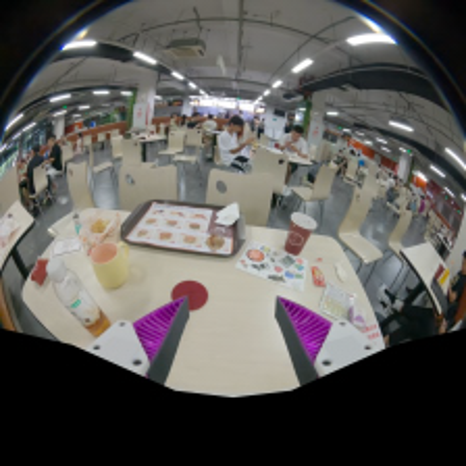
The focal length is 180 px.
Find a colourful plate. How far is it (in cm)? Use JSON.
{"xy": [271, 265], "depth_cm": 54.2}
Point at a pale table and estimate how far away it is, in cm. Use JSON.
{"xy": [234, 308], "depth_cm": 40.2}
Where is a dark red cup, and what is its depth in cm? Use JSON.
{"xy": [300, 231], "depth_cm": 53.9}
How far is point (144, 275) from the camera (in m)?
0.44
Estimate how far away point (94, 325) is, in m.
0.24
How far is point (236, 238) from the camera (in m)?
0.60
